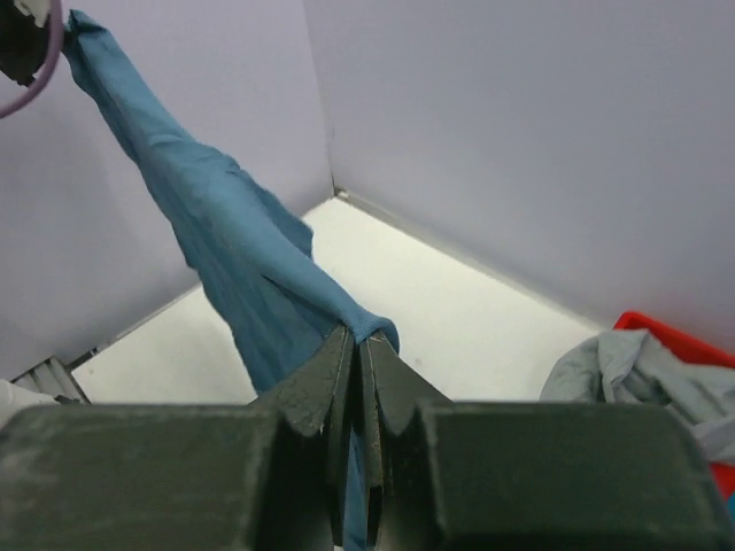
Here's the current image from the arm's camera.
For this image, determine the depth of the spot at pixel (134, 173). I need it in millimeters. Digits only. 824
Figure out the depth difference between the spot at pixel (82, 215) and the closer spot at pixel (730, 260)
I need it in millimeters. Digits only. 175
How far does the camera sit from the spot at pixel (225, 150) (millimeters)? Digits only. 942
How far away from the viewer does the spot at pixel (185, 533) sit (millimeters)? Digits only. 28
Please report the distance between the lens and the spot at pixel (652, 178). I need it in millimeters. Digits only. 626
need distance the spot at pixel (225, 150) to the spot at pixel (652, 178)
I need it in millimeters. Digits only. 772
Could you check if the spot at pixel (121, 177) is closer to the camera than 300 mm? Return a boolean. false
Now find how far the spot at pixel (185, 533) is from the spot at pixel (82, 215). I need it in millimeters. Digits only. 911
